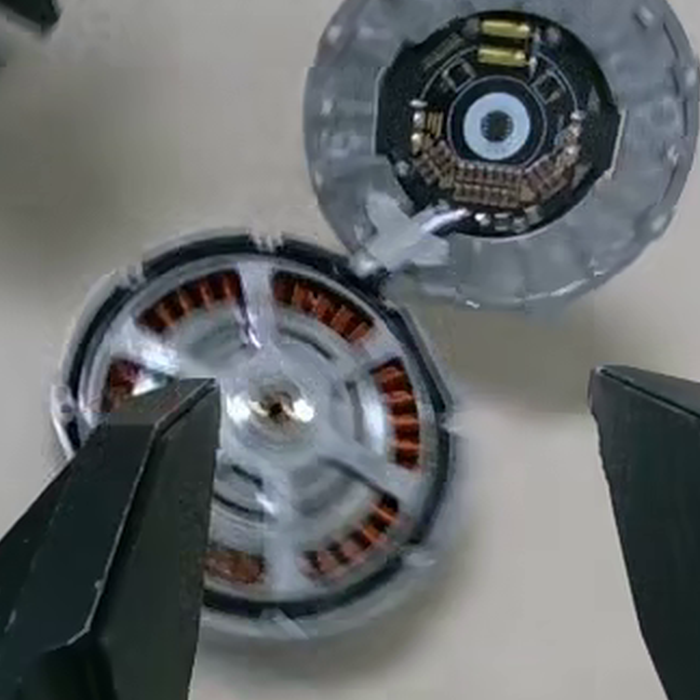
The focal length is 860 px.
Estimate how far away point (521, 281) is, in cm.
20.0
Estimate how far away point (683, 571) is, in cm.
7.9
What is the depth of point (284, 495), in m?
0.19
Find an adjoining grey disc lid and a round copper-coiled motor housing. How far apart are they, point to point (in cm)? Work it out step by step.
Adjoining grey disc lid: pixel (500, 115), depth ≈ 19.1 cm
Round copper-coiled motor housing: pixel (260, 431), depth ≈ 19.5 cm
Offset in the image plane ≈ 8.9 cm
Depth offset = 19.5 - 19.1 = 0.4 cm
Distance = √(offset in the image plane² + depth offset²) = √(8.9² + 0.4²) = 8.9 cm
